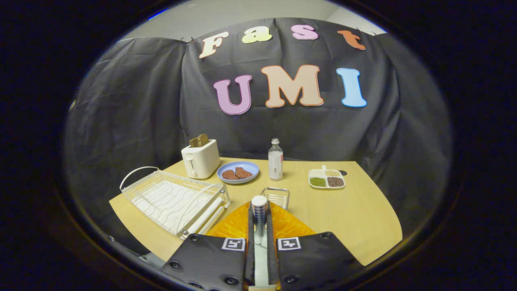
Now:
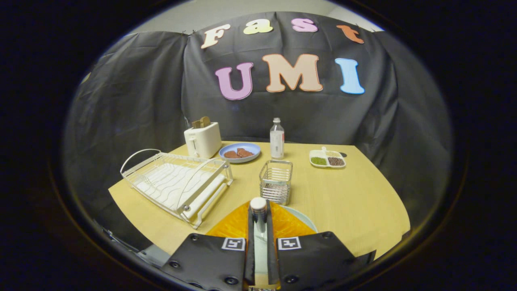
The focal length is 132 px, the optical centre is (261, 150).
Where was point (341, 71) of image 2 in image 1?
[342, 83]
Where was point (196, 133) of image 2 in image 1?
[193, 152]
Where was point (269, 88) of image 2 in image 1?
[268, 103]
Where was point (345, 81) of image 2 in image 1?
[347, 93]
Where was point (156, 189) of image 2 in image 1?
[156, 208]
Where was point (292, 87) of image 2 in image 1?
[292, 102]
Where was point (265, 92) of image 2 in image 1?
[264, 107]
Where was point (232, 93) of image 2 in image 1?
[230, 108]
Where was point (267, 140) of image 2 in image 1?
[266, 158]
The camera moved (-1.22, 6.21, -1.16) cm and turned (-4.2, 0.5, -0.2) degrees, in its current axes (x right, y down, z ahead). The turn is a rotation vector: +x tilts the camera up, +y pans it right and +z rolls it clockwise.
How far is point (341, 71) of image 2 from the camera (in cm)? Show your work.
Same point in image 1: (342, 83)
Lens distortion: too large to triangulate
Depth ≈ 55.3 cm
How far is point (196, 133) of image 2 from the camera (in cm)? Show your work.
Same point in image 1: (193, 152)
Lens distortion: too large to triangulate
Depth ≈ 55.5 cm
